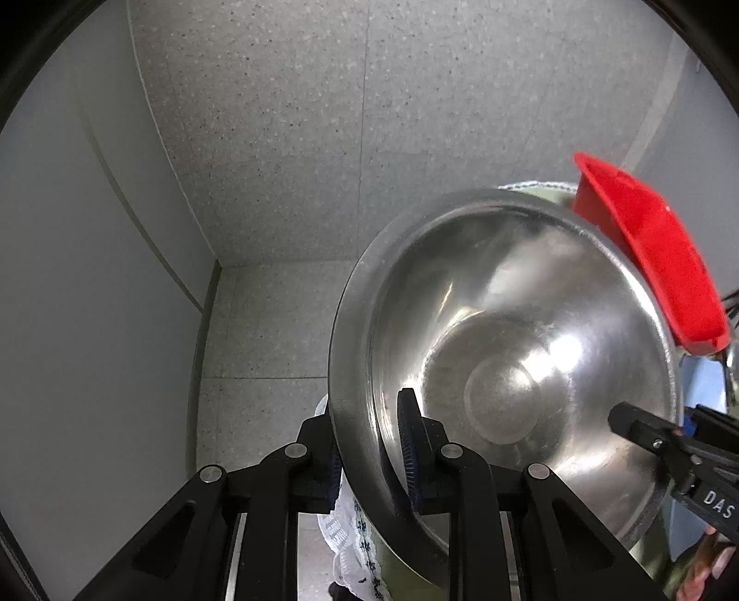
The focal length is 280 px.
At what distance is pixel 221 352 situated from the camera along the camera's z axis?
106.5cm

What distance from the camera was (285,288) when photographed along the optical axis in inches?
47.93

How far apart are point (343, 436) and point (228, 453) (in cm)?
100.8

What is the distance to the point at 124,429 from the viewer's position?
2.030 feet

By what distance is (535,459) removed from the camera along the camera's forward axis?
0.161 meters

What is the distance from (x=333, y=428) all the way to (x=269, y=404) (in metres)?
0.977

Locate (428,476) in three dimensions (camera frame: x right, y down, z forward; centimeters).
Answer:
(1.8, 4.4, 7.6)

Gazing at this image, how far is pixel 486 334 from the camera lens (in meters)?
0.186

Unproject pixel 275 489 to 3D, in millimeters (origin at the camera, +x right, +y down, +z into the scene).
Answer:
(-24, 43, 65)

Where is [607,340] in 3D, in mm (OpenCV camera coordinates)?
(177, 11, 163)

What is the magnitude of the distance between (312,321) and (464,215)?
104.1 centimetres

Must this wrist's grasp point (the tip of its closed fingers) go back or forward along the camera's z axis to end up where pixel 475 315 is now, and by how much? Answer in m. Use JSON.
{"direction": "forward", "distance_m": 0.057}

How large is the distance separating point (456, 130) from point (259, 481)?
36.41 inches

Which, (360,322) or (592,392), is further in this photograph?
(592,392)

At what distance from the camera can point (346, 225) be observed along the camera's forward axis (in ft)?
3.473

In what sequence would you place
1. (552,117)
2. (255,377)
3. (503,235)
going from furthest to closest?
(255,377), (552,117), (503,235)

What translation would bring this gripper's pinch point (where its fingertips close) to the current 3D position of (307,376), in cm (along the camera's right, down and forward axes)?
(-21.7, 15.1, 91.3)

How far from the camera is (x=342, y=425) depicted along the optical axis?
9.9cm

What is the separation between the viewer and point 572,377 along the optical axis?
178 mm

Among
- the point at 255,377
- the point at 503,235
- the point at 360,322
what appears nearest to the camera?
the point at 360,322

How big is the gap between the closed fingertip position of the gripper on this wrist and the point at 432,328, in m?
0.069

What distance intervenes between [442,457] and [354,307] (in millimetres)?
69

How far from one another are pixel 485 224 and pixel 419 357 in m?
0.089

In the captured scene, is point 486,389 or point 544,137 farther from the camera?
point 544,137

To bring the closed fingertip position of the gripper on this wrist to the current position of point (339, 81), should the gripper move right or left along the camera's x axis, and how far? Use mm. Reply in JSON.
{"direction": "left", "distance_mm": 70}

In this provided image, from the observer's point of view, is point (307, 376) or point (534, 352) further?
point (307, 376)

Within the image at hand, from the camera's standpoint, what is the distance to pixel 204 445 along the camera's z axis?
2.899 ft
